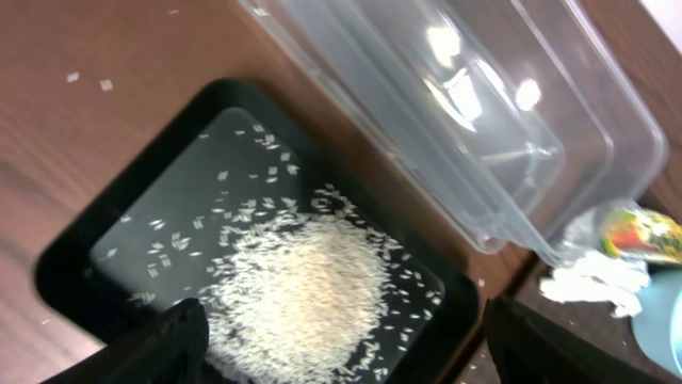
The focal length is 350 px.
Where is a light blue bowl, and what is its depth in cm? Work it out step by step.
Location: (656, 323)
Edges: (656, 274), (656, 363)
Size in the image = 363 - 274 = 89 px
Actual size ≈ 8.7 cm
Depth = focal length × actual size / size in the image = 350 × 8.7 / 89 = 34.2 cm
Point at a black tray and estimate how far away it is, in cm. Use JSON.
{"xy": [86, 282], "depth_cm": 24.2}
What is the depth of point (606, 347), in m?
0.354
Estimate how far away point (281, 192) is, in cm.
27.8
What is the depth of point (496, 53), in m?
0.340
